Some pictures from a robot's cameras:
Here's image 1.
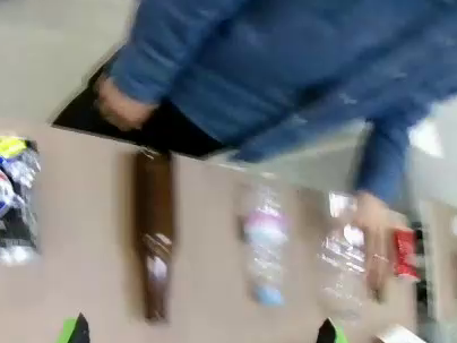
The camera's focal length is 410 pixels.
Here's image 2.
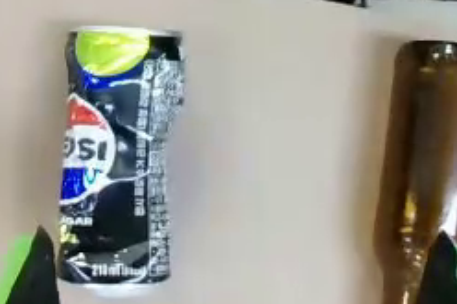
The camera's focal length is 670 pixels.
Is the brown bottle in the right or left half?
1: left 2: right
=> 2: right
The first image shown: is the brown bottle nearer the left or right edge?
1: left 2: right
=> 1: left
